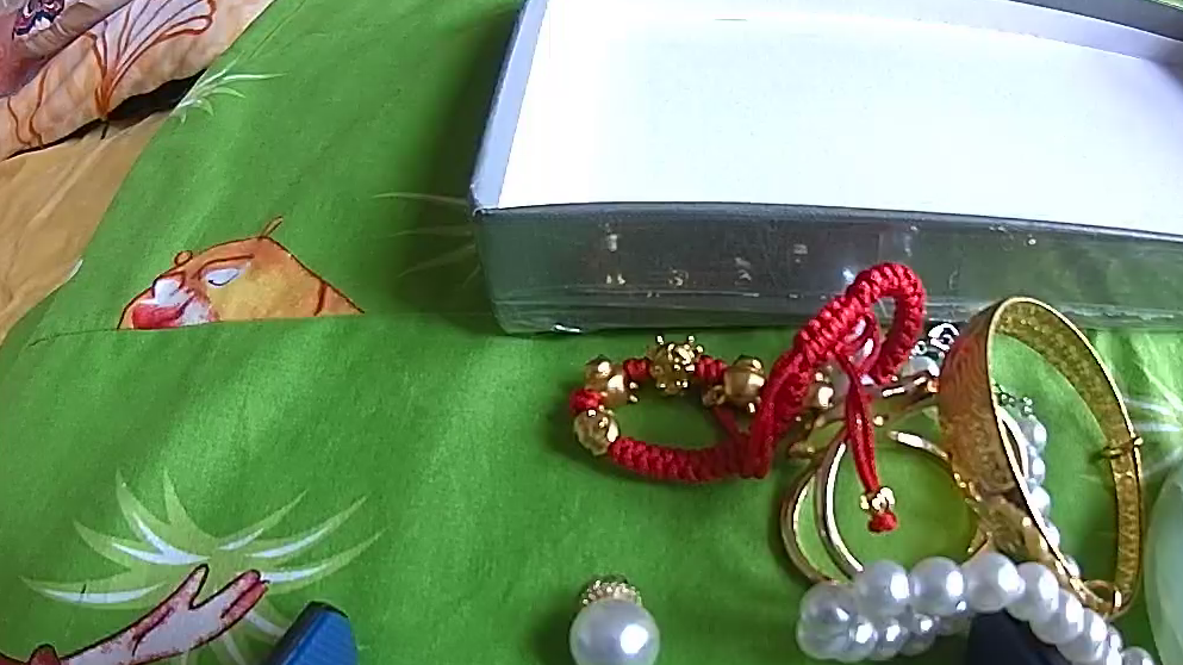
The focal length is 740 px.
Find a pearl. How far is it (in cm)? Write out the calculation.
Location: (615, 634)
Edges: (570, 642), (659, 642)
Apparent span = 659 − 570 = 89 px
Real span ≈ 1.3 cm
Depth = focal length × real span ÷ apparent span = 740 × 1.3 ÷ 89 = 10.8 cm
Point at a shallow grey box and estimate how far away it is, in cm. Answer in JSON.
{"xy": [721, 124], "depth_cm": 19.6}
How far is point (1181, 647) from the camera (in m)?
0.097
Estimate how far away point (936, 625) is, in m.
0.099
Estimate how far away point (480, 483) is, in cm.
13.1
